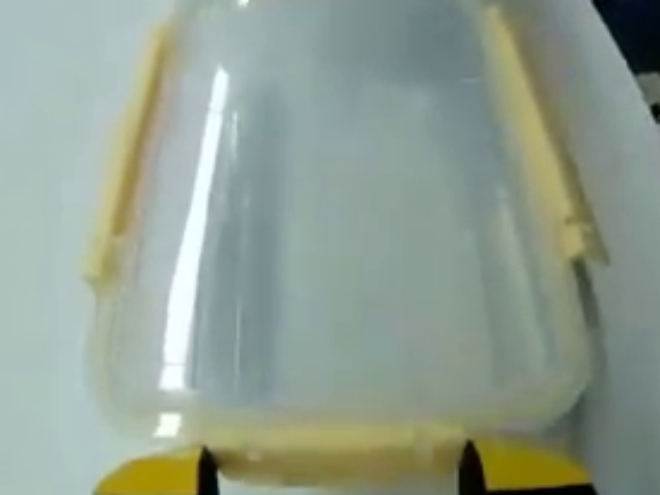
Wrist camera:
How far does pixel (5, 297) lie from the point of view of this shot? 8.6 inches
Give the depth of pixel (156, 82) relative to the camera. 7.0 inches
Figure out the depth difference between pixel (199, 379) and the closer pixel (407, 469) 3.3 inches
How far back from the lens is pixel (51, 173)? 10.0 inches
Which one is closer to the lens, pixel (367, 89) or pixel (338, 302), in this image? pixel (338, 302)
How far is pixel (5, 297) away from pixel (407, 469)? 8.3 inches
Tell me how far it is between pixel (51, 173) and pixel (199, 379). 6.0 inches
